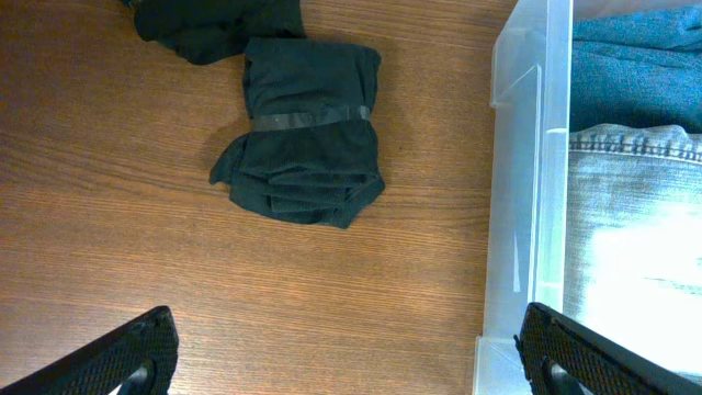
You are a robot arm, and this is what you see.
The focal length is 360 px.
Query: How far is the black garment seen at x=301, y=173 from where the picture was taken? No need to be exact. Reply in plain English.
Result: Approximately 28 centimeters.
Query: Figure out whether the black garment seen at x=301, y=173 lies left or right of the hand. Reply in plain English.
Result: Looks like left.
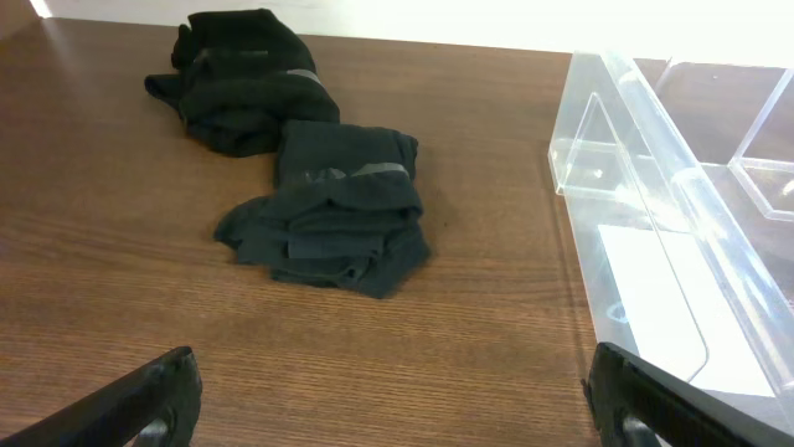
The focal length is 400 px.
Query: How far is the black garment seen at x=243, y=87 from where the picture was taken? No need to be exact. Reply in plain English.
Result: Approximately 35 centimeters.
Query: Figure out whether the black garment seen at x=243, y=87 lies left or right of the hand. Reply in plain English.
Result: Looks like left.
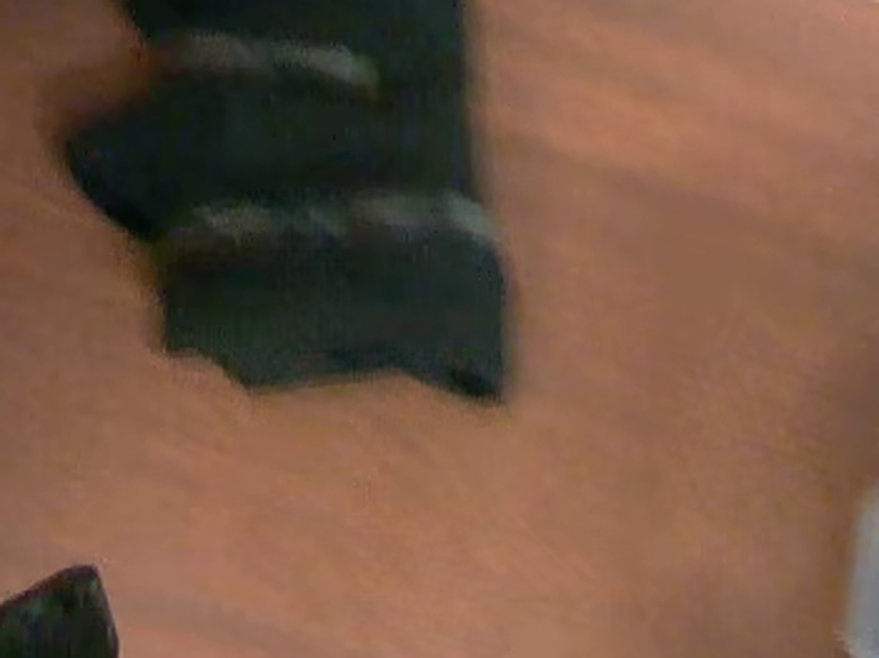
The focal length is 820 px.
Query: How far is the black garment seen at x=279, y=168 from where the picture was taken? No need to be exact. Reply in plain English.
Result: Approximately 31 centimeters.
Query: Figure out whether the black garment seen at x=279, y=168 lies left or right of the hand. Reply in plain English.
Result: Looks like left.
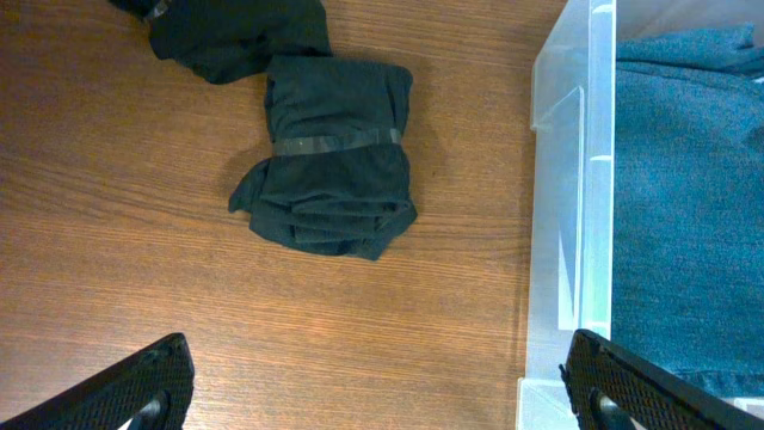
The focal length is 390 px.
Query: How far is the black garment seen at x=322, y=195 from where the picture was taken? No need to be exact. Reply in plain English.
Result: Approximately 29 centimeters.
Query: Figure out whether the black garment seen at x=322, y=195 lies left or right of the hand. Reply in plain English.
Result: Looks like left.
